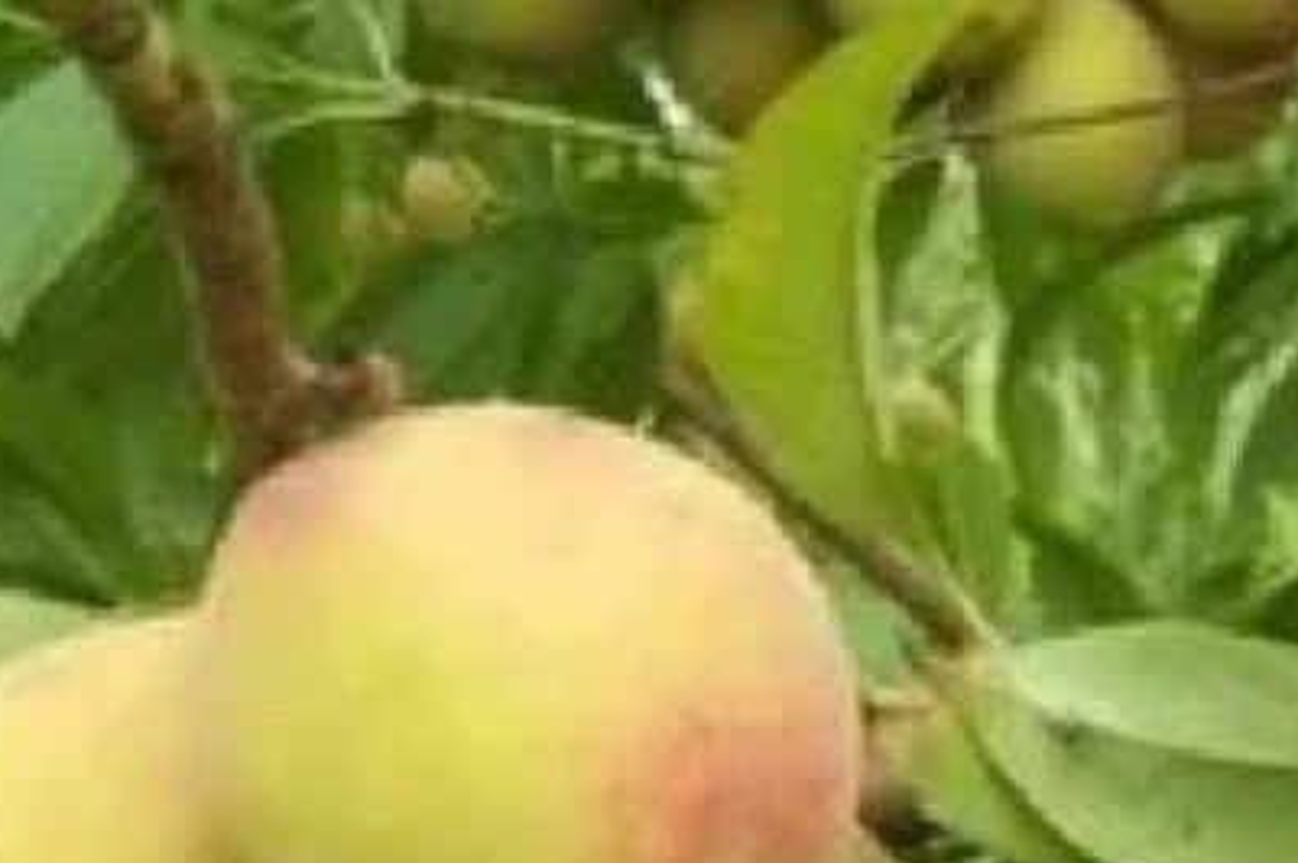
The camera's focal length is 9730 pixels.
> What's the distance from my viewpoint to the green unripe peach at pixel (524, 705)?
82.2cm
